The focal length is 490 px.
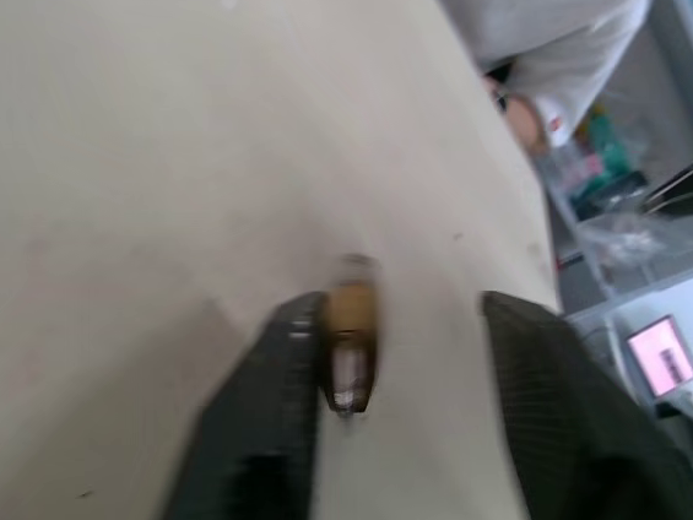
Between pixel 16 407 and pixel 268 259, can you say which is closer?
pixel 16 407

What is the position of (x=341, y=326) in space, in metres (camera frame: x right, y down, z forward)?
(-0.001, 0.014, 0.099)

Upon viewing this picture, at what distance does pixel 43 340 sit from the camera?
7.4 centimetres

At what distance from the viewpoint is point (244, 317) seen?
0.344 ft

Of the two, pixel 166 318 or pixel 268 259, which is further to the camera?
pixel 268 259

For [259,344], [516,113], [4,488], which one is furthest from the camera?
[516,113]

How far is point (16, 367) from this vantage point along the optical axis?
0.228ft

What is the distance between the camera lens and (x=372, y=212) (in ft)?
0.589

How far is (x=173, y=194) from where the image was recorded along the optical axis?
4.16 inches

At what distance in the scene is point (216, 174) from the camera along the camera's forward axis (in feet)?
0.392

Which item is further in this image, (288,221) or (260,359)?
(288,221)

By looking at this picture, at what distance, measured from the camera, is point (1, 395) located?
67 millimetres

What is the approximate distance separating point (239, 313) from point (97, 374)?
0.107ft

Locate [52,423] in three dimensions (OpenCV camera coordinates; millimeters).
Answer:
(-43, 24, 70)

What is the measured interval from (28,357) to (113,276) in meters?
0.020

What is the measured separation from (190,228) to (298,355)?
4.4 cm

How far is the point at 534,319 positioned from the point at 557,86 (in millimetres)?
817

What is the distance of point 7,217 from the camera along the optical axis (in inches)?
3.07

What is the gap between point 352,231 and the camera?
0.527 feet

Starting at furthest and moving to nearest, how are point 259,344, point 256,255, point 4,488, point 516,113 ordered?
1. point 516,113
2. point 256,255
3. point 259,344
4. point 4,488

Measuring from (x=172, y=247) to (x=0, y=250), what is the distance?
0.099 feet

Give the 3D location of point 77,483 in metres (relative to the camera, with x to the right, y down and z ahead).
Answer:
(-0.039, 0.032, 0.069)

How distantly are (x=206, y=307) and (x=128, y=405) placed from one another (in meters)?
0.026
